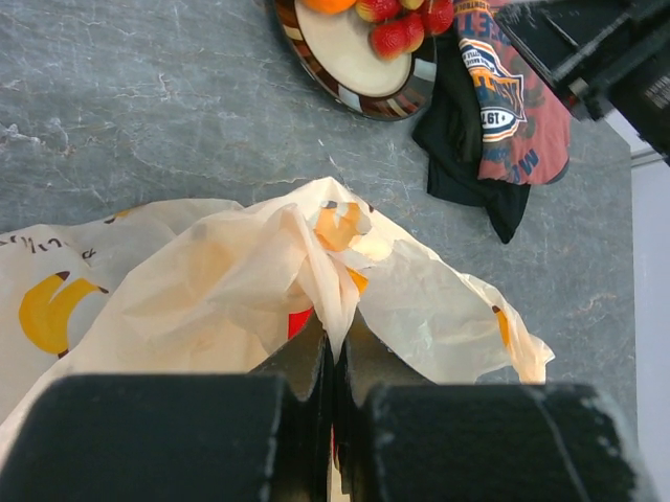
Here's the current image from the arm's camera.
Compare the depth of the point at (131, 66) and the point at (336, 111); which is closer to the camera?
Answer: The point at (131, 66).
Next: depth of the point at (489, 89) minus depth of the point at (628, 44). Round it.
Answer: Around 23 centimetres.
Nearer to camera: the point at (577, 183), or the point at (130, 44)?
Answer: The point at (130, 44).
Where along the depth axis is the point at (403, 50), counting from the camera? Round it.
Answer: Around 46 centimetres.
